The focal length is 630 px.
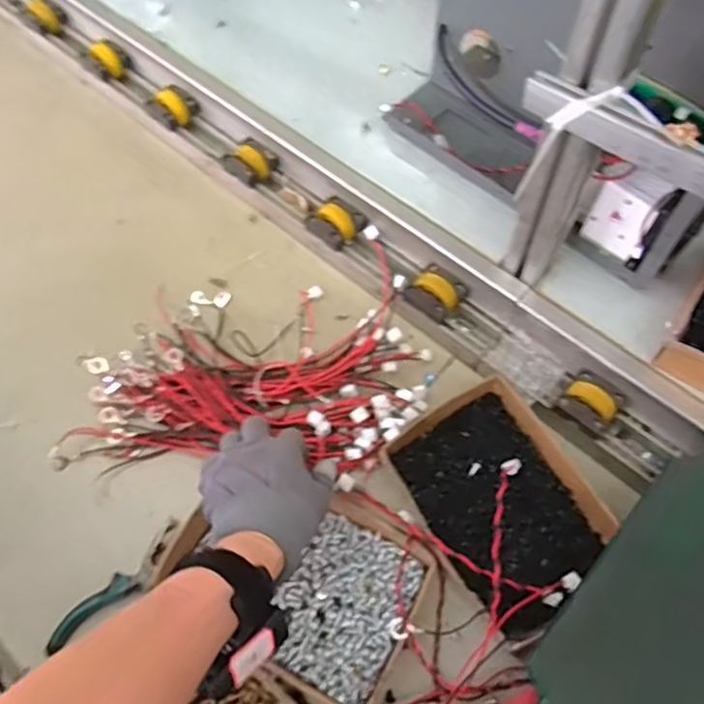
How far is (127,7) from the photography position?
0.88 meters

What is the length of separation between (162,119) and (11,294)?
11.71 inches

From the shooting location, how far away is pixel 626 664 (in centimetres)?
47.8

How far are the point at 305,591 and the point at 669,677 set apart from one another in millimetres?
303

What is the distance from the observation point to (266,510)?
46.4cm

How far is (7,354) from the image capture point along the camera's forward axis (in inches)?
29.00

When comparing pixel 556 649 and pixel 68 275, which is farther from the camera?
pixel 68 275

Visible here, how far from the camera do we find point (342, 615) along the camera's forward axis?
1.850 ft

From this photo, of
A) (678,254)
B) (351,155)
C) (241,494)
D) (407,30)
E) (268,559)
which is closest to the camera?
(268,559)

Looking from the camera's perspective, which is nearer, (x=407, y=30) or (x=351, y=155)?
(x=351, y=155)

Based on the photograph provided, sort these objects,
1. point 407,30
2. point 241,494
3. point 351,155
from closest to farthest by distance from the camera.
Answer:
point 241,494 < point 351,155 < point 407,30

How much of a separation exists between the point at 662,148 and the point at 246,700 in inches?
20.89

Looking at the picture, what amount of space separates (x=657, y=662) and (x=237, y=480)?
1.142 ft

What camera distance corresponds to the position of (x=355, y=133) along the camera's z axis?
75.1cm

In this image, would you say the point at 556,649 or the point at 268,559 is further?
the point at 556,649

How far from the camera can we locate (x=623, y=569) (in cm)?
49.9

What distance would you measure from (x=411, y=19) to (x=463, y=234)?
1.167ft

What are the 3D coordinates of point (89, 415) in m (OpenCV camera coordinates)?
(-0.285, 0.069, 0.683)

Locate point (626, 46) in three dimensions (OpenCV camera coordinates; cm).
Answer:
(17.5, -19.5, 40.2)

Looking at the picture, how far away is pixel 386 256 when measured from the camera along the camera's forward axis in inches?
28.14

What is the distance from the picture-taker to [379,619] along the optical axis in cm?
55.9

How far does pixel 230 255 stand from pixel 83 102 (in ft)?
1.19

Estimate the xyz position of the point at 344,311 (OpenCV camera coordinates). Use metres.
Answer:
(-0.008, -0.046, 0.729)
